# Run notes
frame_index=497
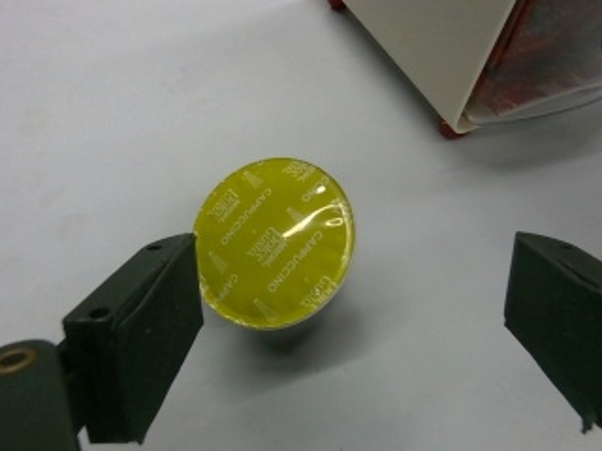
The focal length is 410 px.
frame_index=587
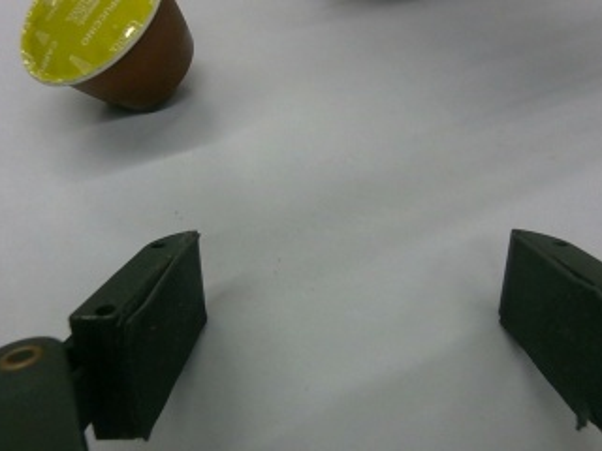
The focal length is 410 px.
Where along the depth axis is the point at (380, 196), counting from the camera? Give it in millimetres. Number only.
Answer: 124
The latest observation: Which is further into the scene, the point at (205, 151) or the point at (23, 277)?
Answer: point at (205, 151)
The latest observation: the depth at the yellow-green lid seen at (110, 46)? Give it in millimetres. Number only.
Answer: 116
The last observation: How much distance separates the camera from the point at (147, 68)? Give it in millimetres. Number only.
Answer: 126
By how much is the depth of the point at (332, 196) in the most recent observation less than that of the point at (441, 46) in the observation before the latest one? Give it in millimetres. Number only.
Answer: 39
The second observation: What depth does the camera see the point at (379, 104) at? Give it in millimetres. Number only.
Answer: 148
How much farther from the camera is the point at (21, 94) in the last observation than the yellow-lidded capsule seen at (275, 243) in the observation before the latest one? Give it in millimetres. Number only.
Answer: 35
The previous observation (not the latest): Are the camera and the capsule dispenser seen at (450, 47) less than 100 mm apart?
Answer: no
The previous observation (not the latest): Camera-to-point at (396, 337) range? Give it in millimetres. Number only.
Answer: 143
